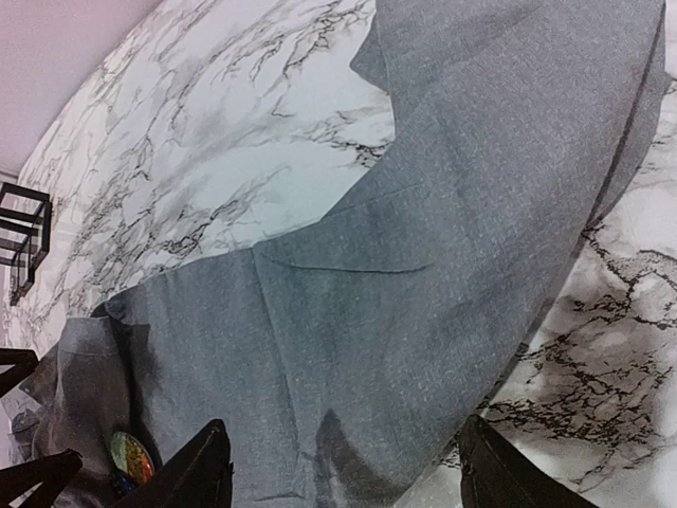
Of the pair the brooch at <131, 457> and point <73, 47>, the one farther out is point <73, 47>.
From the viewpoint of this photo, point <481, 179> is 10.1 cm away.
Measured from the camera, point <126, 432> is 18.9 cm away.
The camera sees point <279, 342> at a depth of 15.1 cm.
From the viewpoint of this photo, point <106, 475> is 18.4 cm away.
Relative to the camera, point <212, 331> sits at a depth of 17.4 cm.
